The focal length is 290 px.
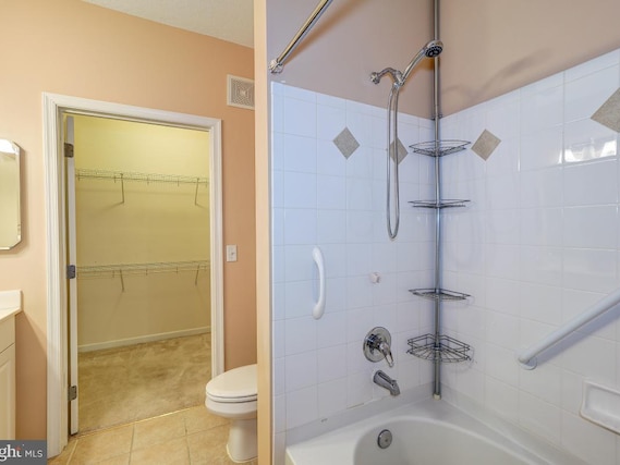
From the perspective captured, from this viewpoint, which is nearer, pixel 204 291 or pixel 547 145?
pixel 547 145

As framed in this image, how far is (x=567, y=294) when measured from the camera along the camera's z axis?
3.29 ft

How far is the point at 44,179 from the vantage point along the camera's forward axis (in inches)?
68.3

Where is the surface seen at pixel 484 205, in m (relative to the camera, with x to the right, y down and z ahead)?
(0.78, -0.12, 1.27)

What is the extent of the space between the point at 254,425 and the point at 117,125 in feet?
10.8

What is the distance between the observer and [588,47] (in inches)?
37.6

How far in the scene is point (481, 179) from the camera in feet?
4.22

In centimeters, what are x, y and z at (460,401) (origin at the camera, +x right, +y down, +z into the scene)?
(72, 81, 137)

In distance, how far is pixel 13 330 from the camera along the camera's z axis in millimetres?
1649

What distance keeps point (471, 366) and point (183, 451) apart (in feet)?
5.60

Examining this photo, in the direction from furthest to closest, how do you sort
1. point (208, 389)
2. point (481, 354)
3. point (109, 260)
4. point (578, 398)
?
point (109, 260)
point (208, 389)
point (481, 354)
point (578, 398)

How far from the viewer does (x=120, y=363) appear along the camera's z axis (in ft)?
9.64

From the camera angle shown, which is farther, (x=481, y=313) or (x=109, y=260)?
(x=109, y=260)

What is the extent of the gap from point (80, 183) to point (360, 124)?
127 inches

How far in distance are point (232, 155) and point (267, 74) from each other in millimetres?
1152

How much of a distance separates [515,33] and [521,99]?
280 mm

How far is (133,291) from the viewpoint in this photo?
340 cm

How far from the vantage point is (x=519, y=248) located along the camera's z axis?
1.14 meters

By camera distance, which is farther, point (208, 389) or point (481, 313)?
point (208, 389)

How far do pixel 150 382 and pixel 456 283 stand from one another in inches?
102

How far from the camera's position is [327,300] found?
4.02ft

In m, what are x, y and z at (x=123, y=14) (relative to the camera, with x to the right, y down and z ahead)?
(-1.18, -1.39, 1.91)

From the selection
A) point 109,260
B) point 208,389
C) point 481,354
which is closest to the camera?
point 481,354
